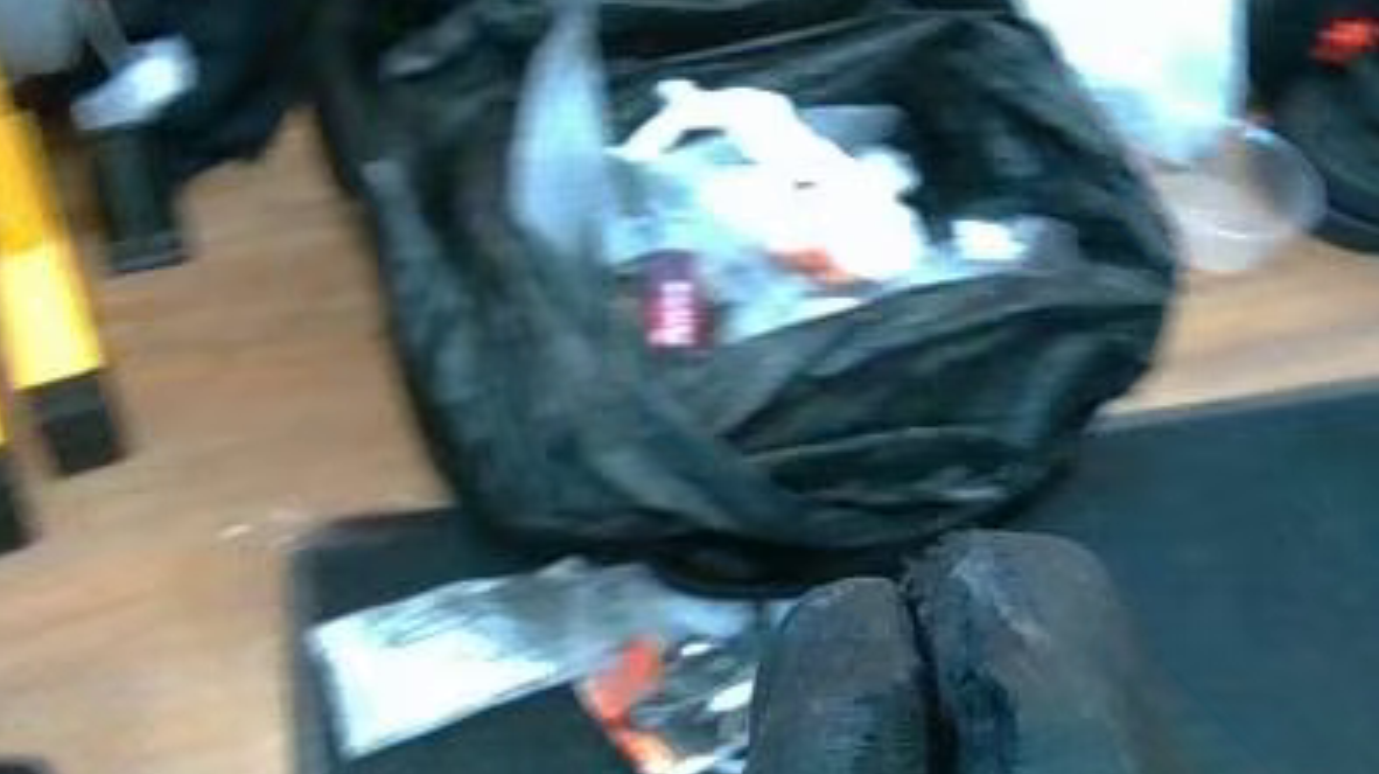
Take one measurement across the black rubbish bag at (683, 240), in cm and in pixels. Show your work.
Physical span ≈ 48.0 cm
Edge pixels: (387, 292), (1129, 164)
Span in pixels = √((1129 − 387)² + (292 − 164)²) = 753 px
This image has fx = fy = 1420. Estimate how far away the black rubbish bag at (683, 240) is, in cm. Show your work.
Depth = focal length × physical span ÷ span in pixels = 1420 × 48.0 ÷ 753 = 90.5 cm
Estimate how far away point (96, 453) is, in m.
0.933
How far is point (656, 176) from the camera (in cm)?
93.1
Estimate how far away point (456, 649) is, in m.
0.871
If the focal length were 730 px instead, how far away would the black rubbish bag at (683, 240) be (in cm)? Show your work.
Depth = focal length × physical span ÷ span in pixels = 730 × 48.0 ÷ 753 = 46.5 cm
